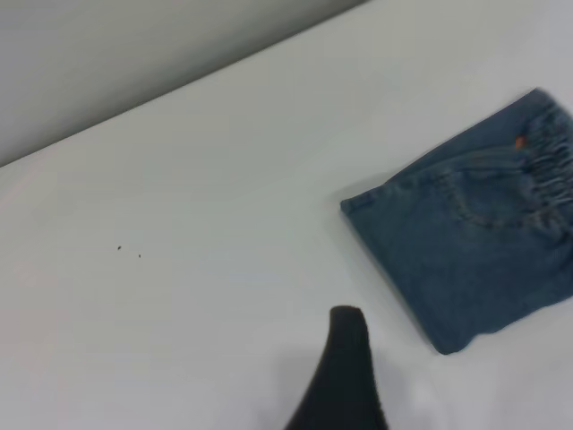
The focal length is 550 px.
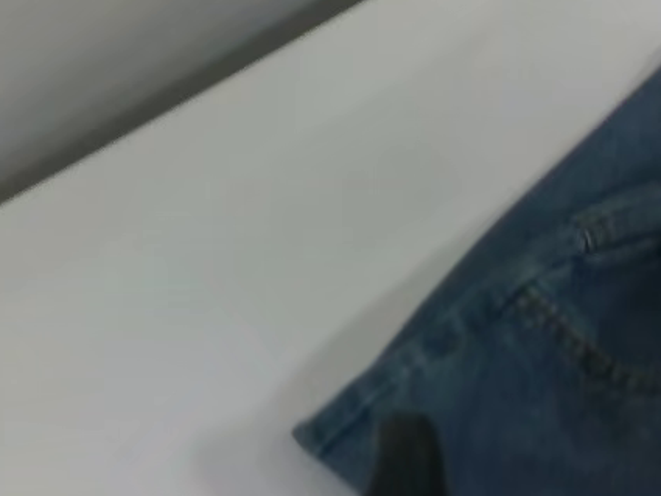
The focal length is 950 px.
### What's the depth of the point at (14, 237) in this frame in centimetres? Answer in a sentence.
The distance from the camera to the point at (14, 237) is 42.6 centimetres.

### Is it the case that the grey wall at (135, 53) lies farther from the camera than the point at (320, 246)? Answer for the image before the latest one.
yes

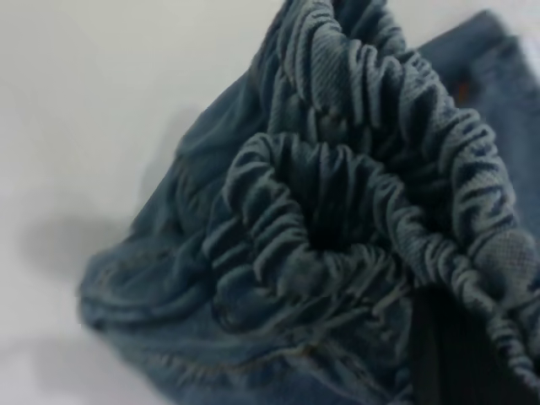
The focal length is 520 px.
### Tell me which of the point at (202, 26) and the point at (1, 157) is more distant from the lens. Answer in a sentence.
Comparing the point at (202, 26) with the point at (1, 157), the object at greater depth is the point at (202, 26).

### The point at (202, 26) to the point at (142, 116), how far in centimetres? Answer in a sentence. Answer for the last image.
A string stretched from the point at (202, 26) to the point at (142, 116) would measure 6.7 centimetres.

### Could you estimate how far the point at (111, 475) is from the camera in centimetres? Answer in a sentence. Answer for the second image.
The image puts the point at (111, 475) at a depth of 38.1 centimetres.

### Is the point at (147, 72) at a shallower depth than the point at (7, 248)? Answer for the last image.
no

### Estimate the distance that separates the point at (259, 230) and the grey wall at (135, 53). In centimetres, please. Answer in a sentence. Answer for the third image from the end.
The direct distance between the point at (259, 230) and the grey wall at (135, 53) works out to 26.6 centimetres.

